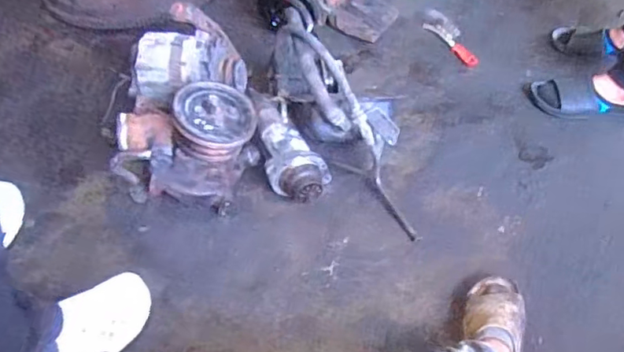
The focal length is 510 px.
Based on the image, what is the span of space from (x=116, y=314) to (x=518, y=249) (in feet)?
2.513

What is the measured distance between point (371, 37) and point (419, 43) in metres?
0.138

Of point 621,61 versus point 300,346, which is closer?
point 300,346

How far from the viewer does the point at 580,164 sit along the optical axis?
1.137m

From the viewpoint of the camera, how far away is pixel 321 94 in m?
1.041

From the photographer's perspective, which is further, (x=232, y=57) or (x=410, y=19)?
(x=410, y=19)

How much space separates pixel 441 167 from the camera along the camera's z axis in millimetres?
1183

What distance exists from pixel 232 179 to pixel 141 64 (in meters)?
0.328

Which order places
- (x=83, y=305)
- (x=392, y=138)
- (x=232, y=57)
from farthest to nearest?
(x=232, y=57), (x=392, y=138), (x=83, y=305)

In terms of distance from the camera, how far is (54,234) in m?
1.141

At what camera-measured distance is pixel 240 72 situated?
4.073 feet

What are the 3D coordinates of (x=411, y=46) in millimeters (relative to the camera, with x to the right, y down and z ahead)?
(290, -369, 1459)

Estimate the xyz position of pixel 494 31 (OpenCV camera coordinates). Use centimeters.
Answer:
(57.5, -45.5, 155.3)

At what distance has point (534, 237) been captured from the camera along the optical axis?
103.4cm

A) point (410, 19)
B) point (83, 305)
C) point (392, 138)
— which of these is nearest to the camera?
point (83, 305)

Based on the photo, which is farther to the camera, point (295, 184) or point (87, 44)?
point (87, 44)

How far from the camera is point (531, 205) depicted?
1.090 meters

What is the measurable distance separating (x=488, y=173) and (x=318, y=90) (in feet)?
1.469

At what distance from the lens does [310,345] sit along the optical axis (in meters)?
0.927

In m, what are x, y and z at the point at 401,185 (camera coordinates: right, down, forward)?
(0.207, 0.021, 1.144)

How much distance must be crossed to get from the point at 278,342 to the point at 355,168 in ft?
1.407

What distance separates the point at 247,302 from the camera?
99.5cm

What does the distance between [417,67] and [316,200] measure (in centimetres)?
55.1
